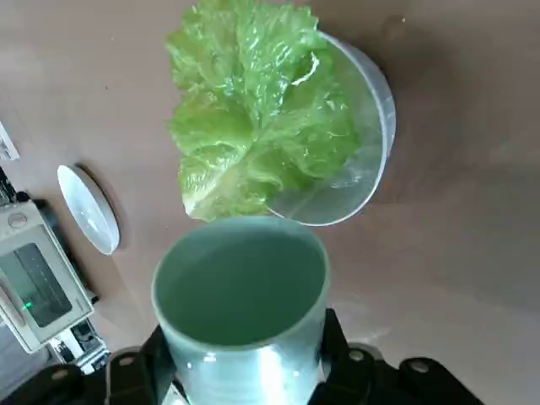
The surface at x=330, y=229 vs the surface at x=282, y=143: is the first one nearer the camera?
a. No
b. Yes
a
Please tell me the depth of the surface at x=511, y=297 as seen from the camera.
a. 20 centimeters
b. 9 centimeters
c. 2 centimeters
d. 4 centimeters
a
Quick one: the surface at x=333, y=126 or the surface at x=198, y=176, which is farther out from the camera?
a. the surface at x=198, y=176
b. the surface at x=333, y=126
a
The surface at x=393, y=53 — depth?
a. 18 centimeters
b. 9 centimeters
a
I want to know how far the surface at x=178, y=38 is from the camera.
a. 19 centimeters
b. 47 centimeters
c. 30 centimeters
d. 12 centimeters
a
